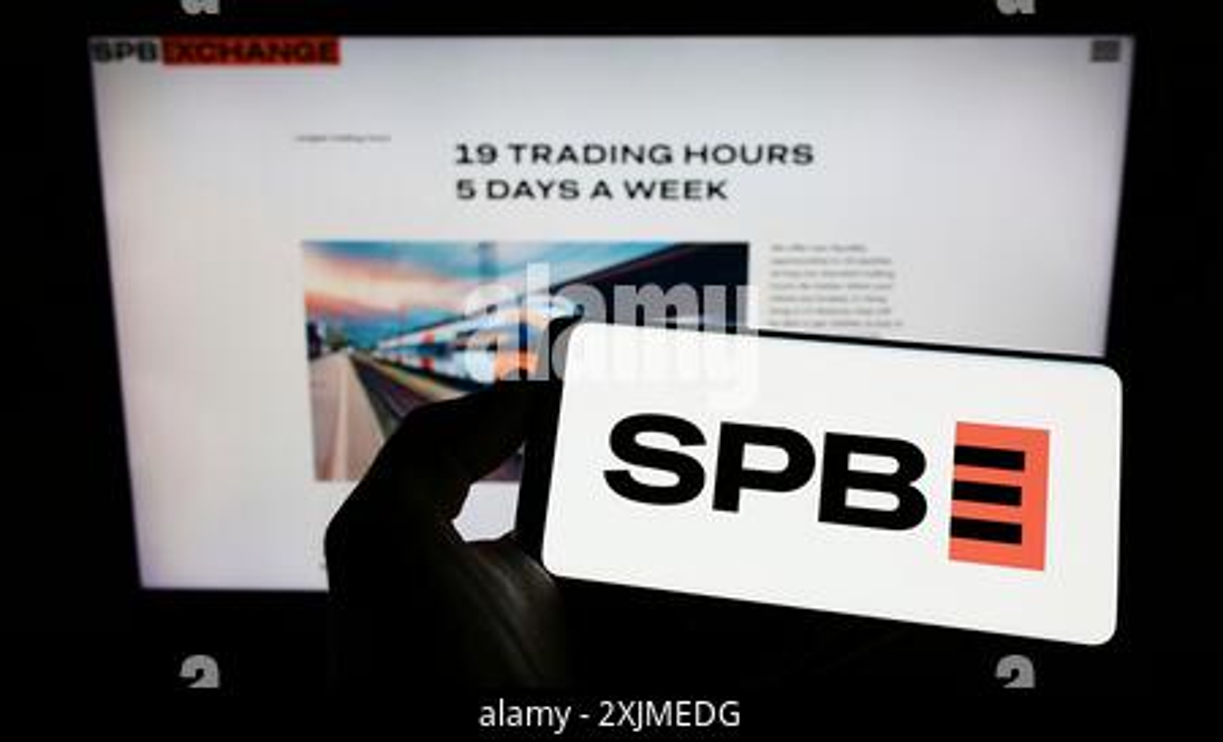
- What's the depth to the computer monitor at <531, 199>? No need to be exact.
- 595 mm
